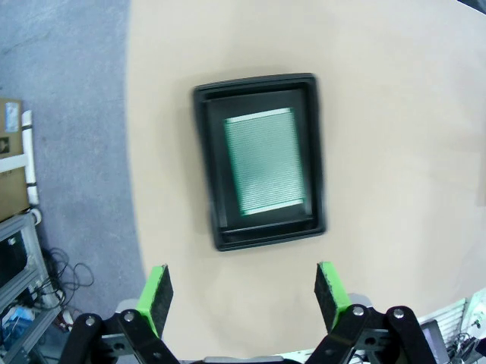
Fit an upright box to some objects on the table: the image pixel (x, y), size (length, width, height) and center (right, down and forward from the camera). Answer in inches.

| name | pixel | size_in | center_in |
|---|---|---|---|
| black plastic tray | [213, 102] | [7.5, 5.3, 1.3] | [0.9, -0.8, 12.3] |

